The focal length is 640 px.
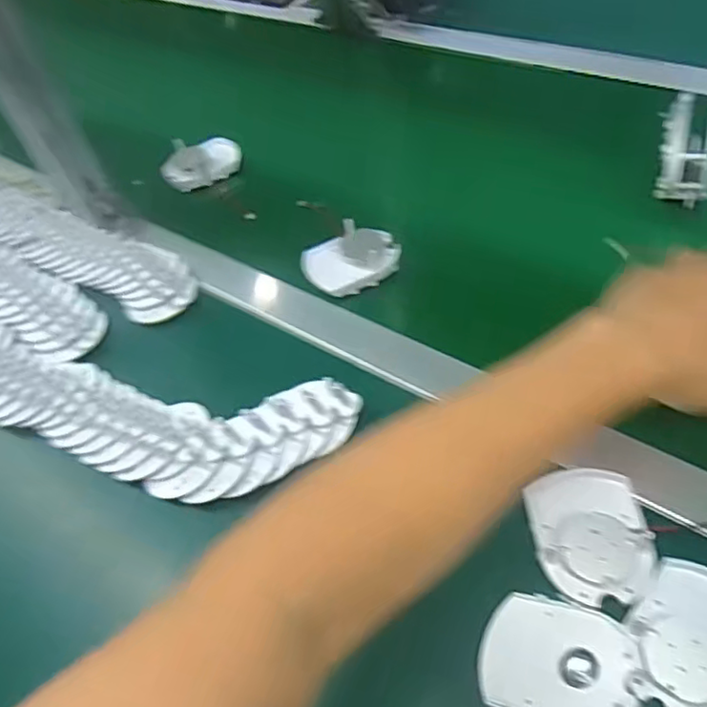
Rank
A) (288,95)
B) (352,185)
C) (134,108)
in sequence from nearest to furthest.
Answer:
(134,108), (288,95), (352,185)

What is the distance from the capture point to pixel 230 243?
0.83 meters

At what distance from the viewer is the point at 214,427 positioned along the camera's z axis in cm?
44.8

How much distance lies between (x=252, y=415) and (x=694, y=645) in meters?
0.29

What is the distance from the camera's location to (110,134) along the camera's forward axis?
0.63 metres

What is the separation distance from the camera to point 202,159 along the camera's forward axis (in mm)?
655

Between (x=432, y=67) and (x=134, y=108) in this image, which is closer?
(x=134, y=108)

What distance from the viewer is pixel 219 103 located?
2.480 ft

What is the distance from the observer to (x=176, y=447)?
1.459 ft

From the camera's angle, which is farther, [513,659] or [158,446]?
[158,446]

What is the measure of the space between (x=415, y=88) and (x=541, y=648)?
0.79 meters

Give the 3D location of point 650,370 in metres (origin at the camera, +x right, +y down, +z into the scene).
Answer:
(0.152, 0.009, 0.327)

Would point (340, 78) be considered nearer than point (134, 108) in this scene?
No

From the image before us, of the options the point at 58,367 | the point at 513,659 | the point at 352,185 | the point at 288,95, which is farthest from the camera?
the point at 352,185

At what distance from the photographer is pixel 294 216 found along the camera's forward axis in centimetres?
88.8

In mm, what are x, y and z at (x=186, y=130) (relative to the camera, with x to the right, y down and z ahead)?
(-189, -252, 724)

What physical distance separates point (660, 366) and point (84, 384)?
15.77 inches

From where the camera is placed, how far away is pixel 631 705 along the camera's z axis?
292mm

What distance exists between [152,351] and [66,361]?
6.9 centimetres

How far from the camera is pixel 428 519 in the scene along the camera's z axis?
0.910ft

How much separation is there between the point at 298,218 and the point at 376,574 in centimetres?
69.5

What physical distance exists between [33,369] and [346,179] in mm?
545

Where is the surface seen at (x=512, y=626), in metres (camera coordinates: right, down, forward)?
(0.086, 0.147, 0.340)
